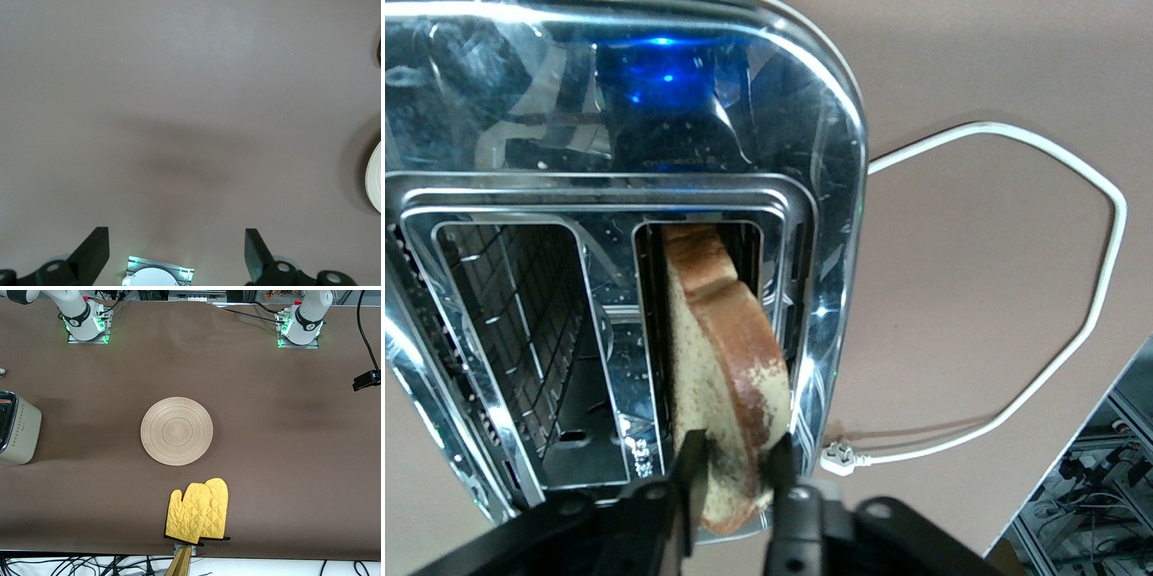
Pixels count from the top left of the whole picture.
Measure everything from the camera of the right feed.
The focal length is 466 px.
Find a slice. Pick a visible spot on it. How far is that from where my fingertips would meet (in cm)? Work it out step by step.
Where the fingertips would meet: pixel (741, 459), depth ≈ 16.4 cm
Slice: pixel (727, 361), depth ≈ 12.8 cm
Forward = object depth - fingertip depth = 12.8 - 16.4 = -3.6 cm
Right of the fingertips ≈ -0.1 cm
Down from the fingertips ≈ -4.0 cm
Distance = √(forward² + right² + down²) = √((-3.6)² + (-0.1)² + (-4.0)²) = 5.4 cm
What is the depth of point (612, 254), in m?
0.131
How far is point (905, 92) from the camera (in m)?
0.295
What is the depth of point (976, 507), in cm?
64.2
